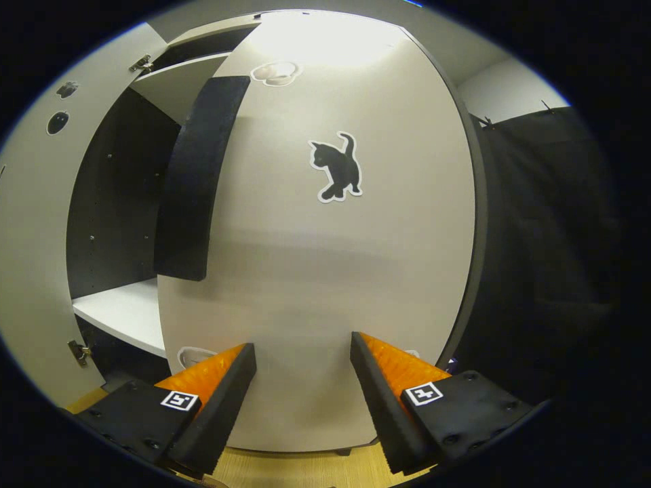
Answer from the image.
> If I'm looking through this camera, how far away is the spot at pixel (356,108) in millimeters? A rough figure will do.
From the viewpoint of this photo, the spot at pixel (356,108) is 149 mm away.
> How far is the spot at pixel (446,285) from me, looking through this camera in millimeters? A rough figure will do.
In camera coordinates, the spot at pixel (446,285) has a depth of 168 mm.
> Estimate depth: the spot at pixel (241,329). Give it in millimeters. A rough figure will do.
Seen from the camera, the spot at pixel (241,329) lies at a depth of 147 mm.
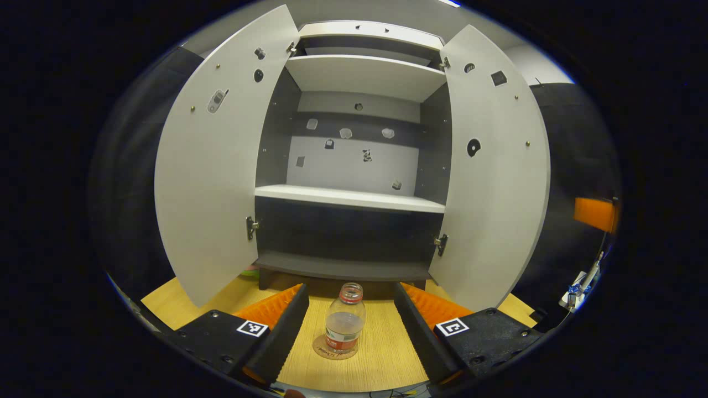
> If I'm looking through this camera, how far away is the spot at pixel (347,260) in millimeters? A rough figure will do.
From the viewpoint of this photo, the spot at pixel (347,260) is 440 mm away.
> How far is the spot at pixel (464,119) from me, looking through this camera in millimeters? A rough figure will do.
In camera coordinates, the spot at pixel (464,119) has a depth of 310 mm.
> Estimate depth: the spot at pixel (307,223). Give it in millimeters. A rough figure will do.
Seen from the camera, the spot at pixel (307,223) lies at a depth of 627 mm.
